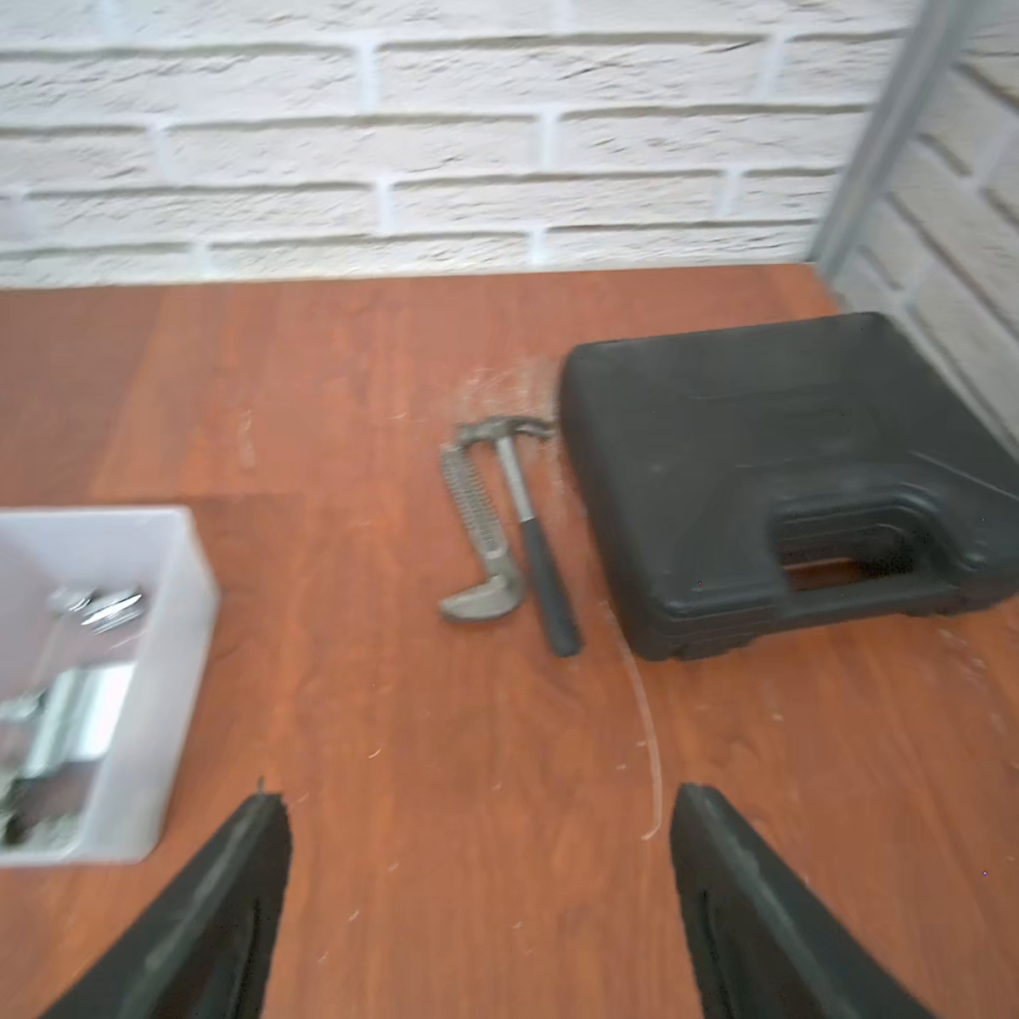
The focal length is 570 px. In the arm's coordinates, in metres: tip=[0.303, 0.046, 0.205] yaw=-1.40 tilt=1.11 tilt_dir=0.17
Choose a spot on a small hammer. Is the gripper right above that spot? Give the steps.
Small hammer: pixel (503, 426)
Spot straight below the gripper: (482, 915)
Error right in the image ≈ 0.011 m
Error up in the image ≈ 0.269 m
Image right, in the arm's axes = (cos(yaw), sin(yaw)) = (cos(-1.40), sin(-1.40)) = (0.170, -0.985)
Image up, in the arm's axes = (-sin(yaw), cos(yaw)) = (0.985, 0.170)
Move = error right · image right + error up · image up = 0.011 · (0.170, -0.985) + 0.269 · (0.985, 0.170) = (0.267, 0.035) m
Target = tip + move = (0.303, 0.046) + (0.267, 0.035) = (0.570, 0.081) m
Distance to move = √(0.267² + 0.035²) = 0.269 m
Lined up (within 0.02 m)? 0.269 ≥ 0.02, so no
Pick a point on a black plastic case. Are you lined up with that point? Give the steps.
Black plastic case: pixel (769, 451)
Spot straight below the gripper: (482, 915)
Error right in the image ≈ 0.165 m
Error up in the image ≈ 0.208 m
Image right, in the arm's axes = (cos(yaw), sin(yaw)) = (cos(-1.40), sin(-1.40)) = (0.170, -0.985)
Image up, in the arm's axes = (-sin(yaw), cos(yaw)) = (0.985, 0.170)
Move = error right · image right + error up · image up = 0.165 · (0.170, -0.985) + 0.208 · (0.985, 0.170) = (0.233, -0.127) m
Target = tip + move = (0.303, 0.046) + (0.233, -0.127) = (0.536, -0.081) m
Distance to move = √(0.233² + (-0.127)²) = 0.265 m
Lined up (within 0.02 m)? 0.265 ≥ 0.02, so no
